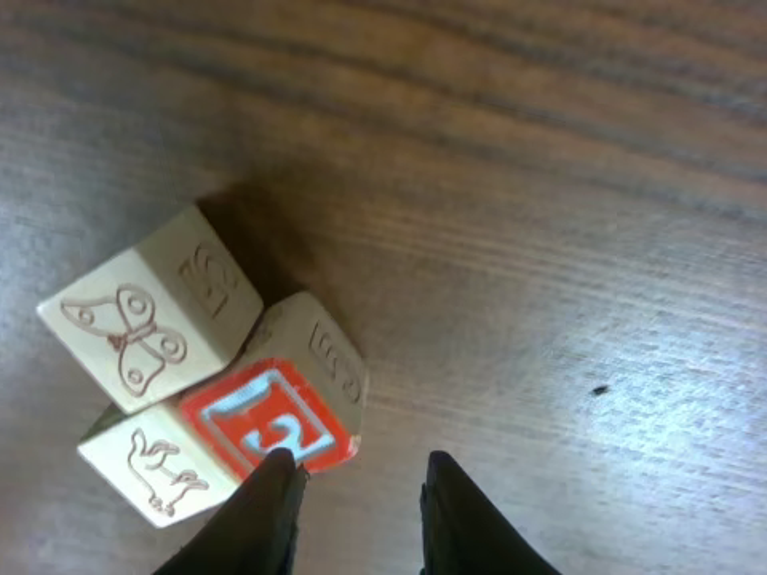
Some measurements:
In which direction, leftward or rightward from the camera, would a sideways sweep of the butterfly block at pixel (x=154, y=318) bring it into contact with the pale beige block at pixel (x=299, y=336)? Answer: Rightward
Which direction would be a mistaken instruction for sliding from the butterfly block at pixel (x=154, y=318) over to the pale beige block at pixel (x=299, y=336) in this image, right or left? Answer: Left
